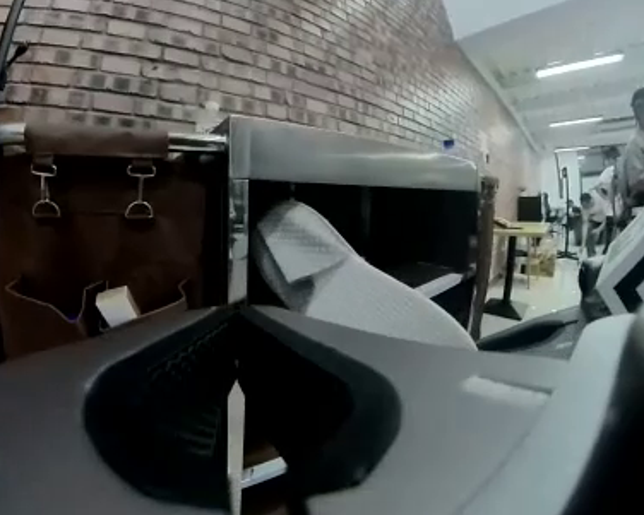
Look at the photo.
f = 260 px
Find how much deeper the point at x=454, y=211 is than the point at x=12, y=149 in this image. Approx. 27.2 inches.
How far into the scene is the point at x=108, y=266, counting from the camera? Approx. 8.9 inches.
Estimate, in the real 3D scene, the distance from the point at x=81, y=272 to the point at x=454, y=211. Approx. 36.4 inches.
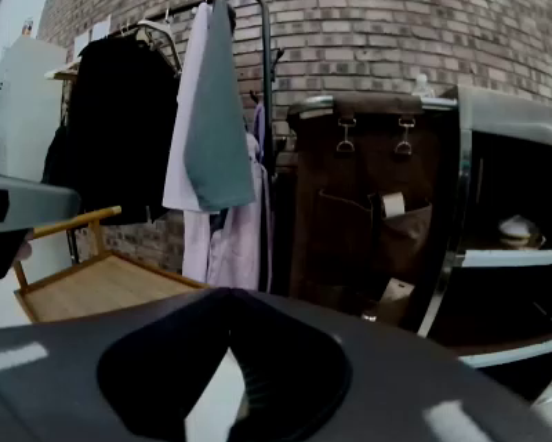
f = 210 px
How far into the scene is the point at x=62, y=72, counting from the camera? Approx. 15.9 inches.
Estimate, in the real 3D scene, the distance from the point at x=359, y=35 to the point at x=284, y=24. Approx. 11.7 inches.
